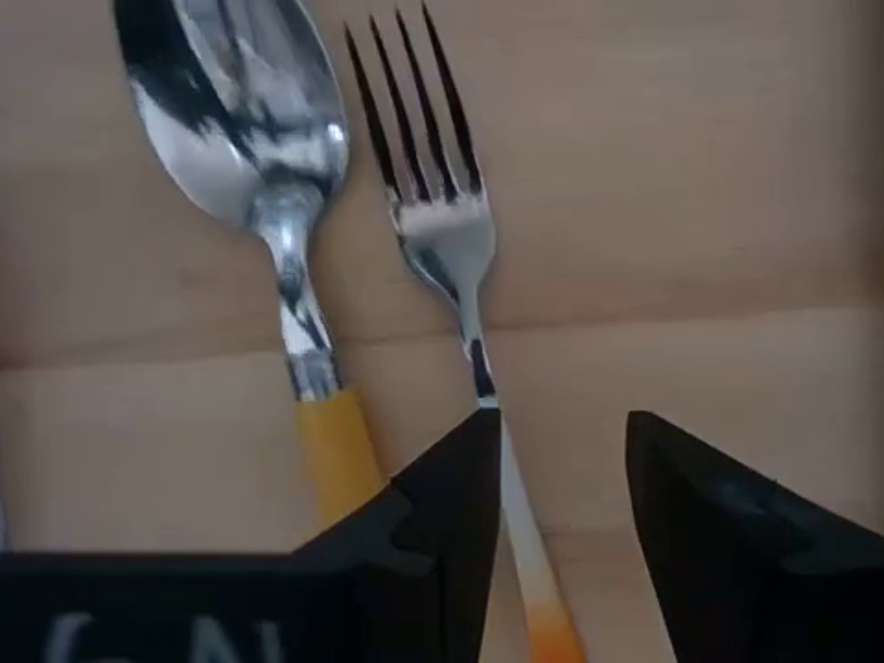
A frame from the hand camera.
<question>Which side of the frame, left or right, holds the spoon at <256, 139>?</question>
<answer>Left</answer>
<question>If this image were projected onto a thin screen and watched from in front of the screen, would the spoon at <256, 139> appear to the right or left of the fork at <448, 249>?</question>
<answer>Left</answer>
